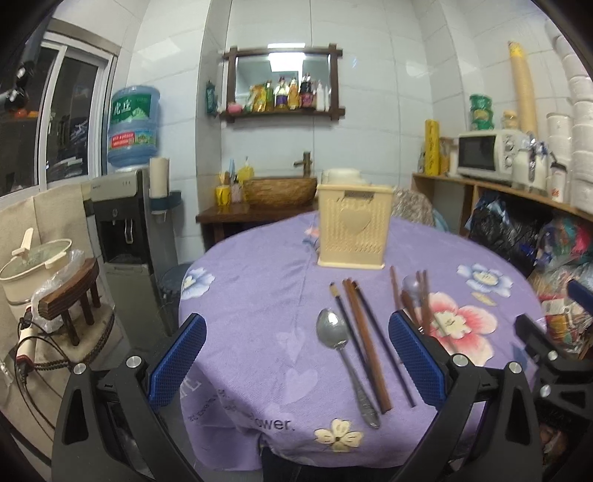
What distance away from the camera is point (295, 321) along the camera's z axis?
0.29 meters

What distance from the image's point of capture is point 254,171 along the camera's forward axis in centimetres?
137.1

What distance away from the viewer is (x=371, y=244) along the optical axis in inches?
16.29

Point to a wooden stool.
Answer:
(70, 296)

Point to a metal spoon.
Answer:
(343, 356)

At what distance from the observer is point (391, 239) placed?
1.914 ft

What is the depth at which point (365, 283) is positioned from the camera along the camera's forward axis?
379 millimetres

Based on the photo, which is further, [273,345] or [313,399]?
[273,345]

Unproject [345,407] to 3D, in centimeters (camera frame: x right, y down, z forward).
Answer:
(4.3, 14.0, 16.2)

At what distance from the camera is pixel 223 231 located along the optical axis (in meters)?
1.04

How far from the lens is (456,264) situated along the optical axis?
0.43 m

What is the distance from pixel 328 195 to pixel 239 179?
1.05 meters

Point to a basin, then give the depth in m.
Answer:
(280, 188), 0.993 m

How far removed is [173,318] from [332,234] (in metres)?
0.90

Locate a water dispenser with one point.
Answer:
[126,207]

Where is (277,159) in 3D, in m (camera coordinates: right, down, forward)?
(-0.121, -0.560, 1.351)

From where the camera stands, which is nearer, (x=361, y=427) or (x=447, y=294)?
(x=361, y=427)

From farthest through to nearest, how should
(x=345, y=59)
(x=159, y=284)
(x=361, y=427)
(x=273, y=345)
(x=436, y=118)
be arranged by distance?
(x=436, y=118), (x=345, y=59), (x=159, y=284), (x=273, y=345), (x=361, y=427)

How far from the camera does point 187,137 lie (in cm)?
91.6

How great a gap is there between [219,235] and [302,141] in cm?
77.7

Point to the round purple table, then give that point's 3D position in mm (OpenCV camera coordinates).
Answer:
(252, 296), at (-68, 73, 341)

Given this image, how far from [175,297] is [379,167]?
1.40 metres

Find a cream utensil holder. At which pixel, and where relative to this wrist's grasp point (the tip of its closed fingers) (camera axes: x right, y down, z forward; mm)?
(354, 225), offset (105, -76, 274)
